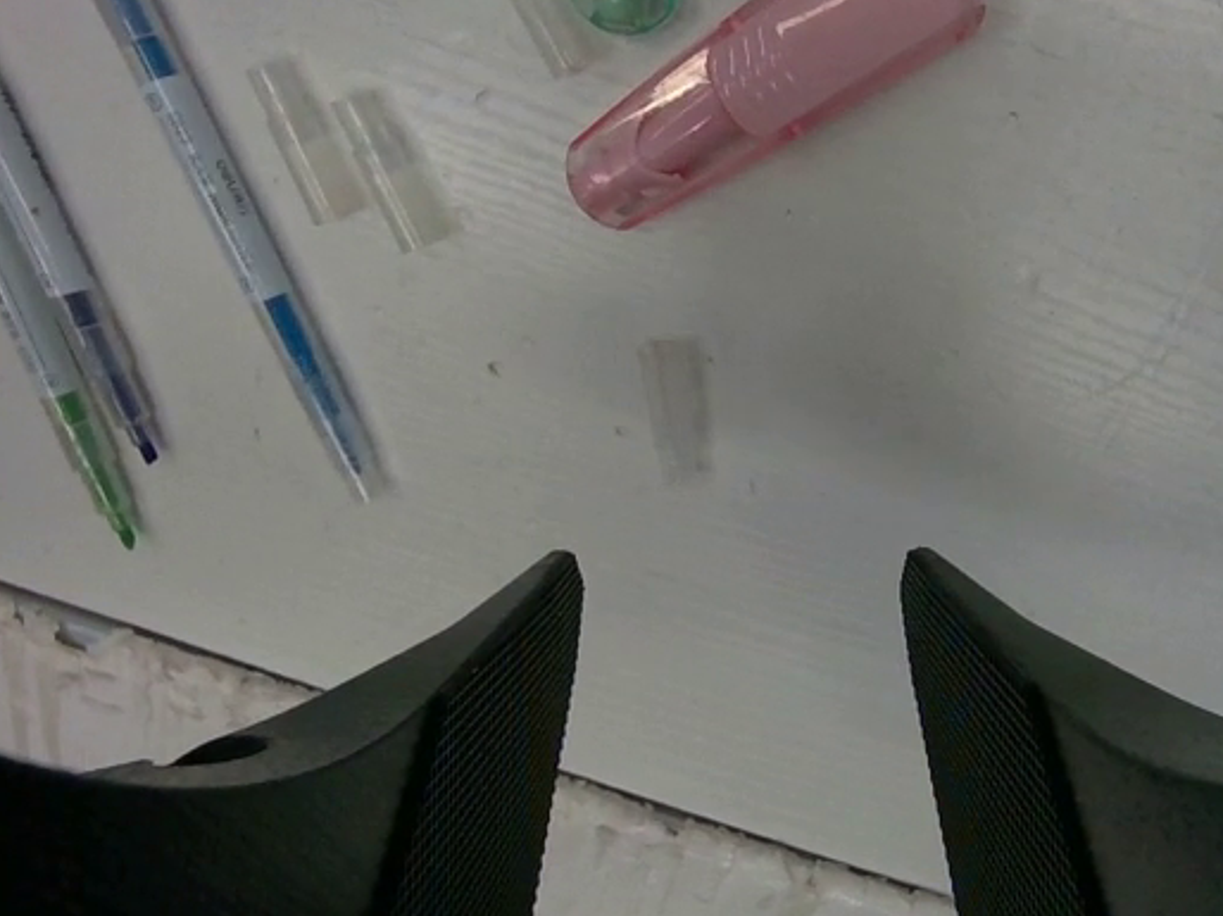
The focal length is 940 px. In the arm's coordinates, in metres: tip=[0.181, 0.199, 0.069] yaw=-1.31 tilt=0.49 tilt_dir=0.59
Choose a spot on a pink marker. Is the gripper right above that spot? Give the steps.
Pink marker: at (779, 55)
Going straight down, the gripper lands at: (793, 404)
Gap right in the picture ≈ -0.002 m
Gap up in the picture ≈ 0.072 m
Picture right, in the arm's axes = (cos(yaw), sin(yaw)) = (cos(-1.31), sin(-1.31)) = (0.258, -0.966)
Picture up, in the arm's axes = (-sin(yaw), cos(yaw)) = (0.966, 0.258)
Move = gap right × picture right + gap up × picture up = -0.002 × (0.258, -0.966) + 0.072 × (0.966, 0.258) = (0.069, 0.021) m
New position = tip + move = (0.181, 0.199) + (0.069, 0.021) = (0.250, 0.220) m
Distance to move = √(0.069² + 0.021²) = 0.072 m
Lined up (within 0.02 m)? 0.072 ≥ 0.02, so no
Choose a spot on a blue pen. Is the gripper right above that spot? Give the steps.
Blue pen: at (210, 167)
Going straight down, the gripper lands at: (793, 404)
Gap right in the picture ≈ -0.130 m
Gap up in the picture ≈ 0.049 m
Picture right, in the arm's axes = (cos(yaw), sin(yaw)) = (cos(-1.31), sin(-1.31)) = (0.258, -0.966)
Picture up, in the arm's axes = (-sin(yaw), cos(yaw)) = (0.966, 0.258)
Move = gap right × picture right + gap up × picture up = -0.130 × (0.258, -0.966) + 0.049 × (0.966, 0.258) = (0.014, 0.138) m
New position = tip + move = (0.181, 0.199) + (0.014, 0.138) = (0.195, 0.337) m
Distance to move = √(0.014² + 0.138²) = 0.139 m
Lined up (within 0.02 m)? 0.139 ≥ 0.02, so no
